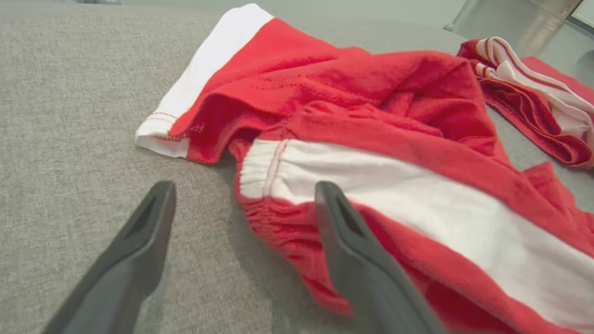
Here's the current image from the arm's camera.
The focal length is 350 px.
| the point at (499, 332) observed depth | 0.144 m |
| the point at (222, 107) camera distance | 0.145 m |
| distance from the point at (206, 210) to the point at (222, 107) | 0.045 m |
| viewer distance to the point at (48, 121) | 0.144 m |
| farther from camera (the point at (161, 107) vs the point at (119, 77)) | The point at (119, 77) |
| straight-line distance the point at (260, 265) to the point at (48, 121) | 0.118 m |
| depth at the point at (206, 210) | 0.144 m |
